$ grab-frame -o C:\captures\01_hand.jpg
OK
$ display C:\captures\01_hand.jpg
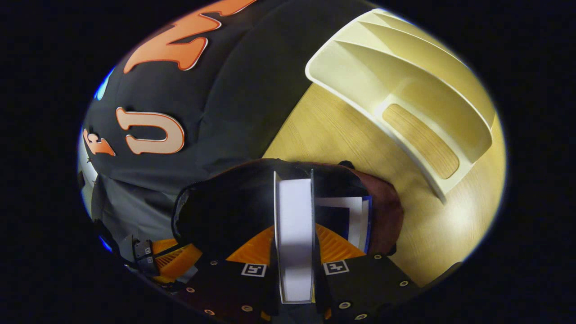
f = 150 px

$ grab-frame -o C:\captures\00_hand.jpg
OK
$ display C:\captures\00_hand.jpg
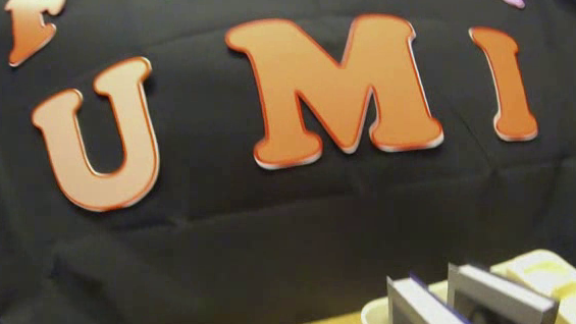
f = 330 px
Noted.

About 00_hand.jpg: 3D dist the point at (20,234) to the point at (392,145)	790 mm
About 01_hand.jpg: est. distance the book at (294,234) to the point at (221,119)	465 mm
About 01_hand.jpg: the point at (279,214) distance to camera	127 mm
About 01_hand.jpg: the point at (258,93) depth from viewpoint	400 mm
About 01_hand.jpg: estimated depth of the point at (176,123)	351 mm
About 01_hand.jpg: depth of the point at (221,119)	432 mm
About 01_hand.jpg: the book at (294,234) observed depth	119 mm
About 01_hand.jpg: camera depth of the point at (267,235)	122 mm
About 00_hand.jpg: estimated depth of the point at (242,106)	584 mm
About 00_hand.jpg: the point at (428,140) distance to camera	574 mm
